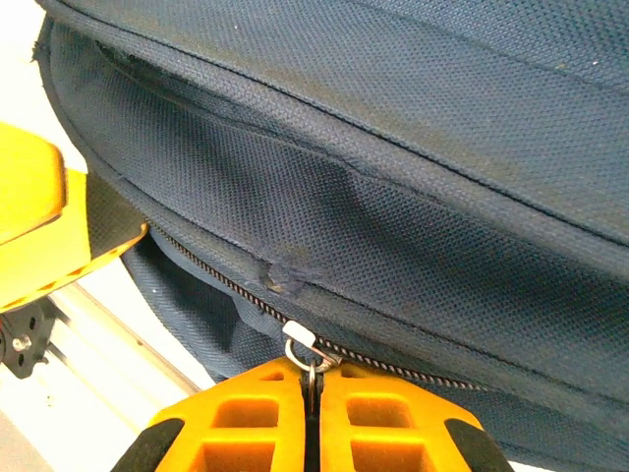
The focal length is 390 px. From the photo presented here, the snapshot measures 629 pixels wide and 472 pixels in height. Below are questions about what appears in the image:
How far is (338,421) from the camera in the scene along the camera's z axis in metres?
0.063

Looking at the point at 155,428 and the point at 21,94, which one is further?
the point at 21,94

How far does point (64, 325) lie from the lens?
291 millimetres

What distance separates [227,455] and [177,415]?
11 mm

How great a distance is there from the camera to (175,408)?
0.066 m

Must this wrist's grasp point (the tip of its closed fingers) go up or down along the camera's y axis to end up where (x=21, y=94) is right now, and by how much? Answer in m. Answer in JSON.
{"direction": "up", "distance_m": 0.144}

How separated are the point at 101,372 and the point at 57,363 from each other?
5.0 centimetres

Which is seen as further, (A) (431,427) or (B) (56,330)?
(B) (56,330)

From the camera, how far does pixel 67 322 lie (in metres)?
0.290

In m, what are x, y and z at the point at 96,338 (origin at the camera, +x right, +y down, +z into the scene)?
(-0.160, 0.076, 0.278)

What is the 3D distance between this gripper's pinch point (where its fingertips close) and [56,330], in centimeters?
28.9

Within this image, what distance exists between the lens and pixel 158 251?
11.7cm

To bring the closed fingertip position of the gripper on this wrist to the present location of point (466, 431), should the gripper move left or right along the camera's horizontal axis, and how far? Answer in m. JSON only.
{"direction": "right", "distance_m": 0.023}

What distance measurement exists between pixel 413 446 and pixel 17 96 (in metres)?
0.372

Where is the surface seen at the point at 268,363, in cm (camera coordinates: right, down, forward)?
(-1.0, 2.8, 8.5)

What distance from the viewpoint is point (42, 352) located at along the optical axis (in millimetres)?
302

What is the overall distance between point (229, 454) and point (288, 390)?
0.016 metres

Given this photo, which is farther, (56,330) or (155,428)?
(56,330)

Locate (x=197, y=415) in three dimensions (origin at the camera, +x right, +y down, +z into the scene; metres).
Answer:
(-0.020, 0.030, 0.064)

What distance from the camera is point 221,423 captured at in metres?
0.067

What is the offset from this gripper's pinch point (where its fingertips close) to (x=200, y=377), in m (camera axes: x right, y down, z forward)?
(-0.075, 0.055, 0.150)

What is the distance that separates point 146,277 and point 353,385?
0.076 metres

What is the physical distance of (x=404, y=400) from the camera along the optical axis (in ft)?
0.229

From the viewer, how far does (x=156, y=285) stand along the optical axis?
0.386 ft
